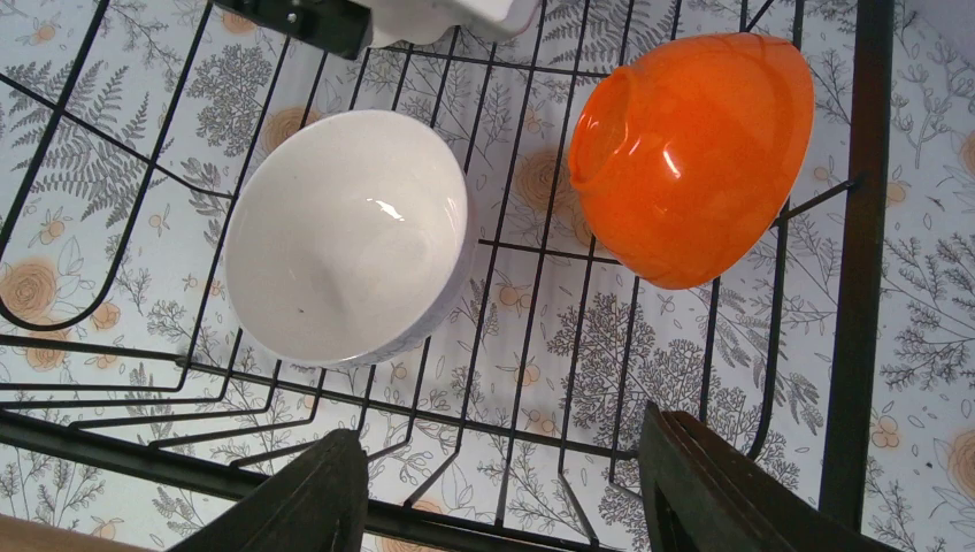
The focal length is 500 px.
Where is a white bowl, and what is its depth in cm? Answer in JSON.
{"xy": [350, 235], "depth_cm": 26.5}
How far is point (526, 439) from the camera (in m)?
0.273
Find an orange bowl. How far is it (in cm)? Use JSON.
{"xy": [696, 125], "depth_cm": 18.5}
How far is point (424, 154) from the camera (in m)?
0.218
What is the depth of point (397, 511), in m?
0.127
